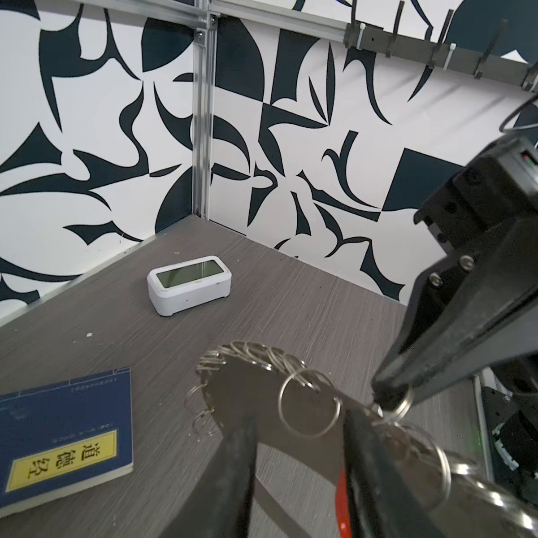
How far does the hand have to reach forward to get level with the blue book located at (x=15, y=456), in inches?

5.3 in

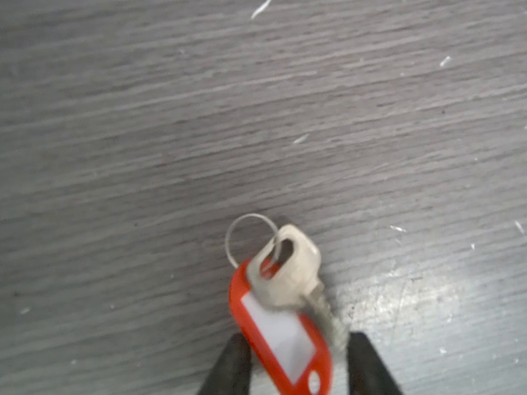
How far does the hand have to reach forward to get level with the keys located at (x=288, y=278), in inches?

0.5 in

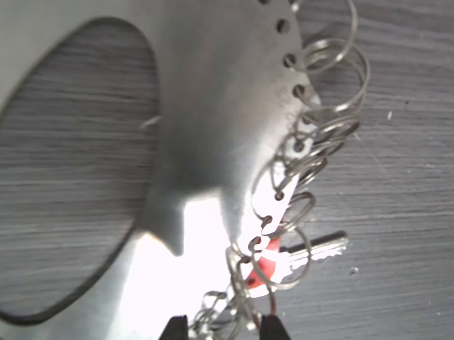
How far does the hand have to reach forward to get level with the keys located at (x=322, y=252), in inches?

1.6 in

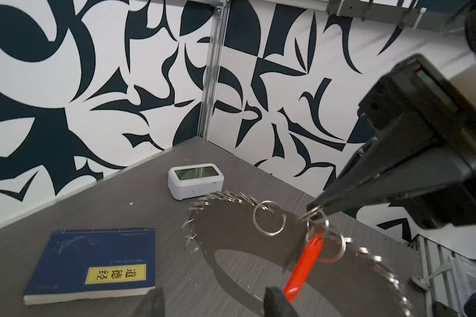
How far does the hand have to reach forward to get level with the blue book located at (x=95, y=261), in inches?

9.3 in

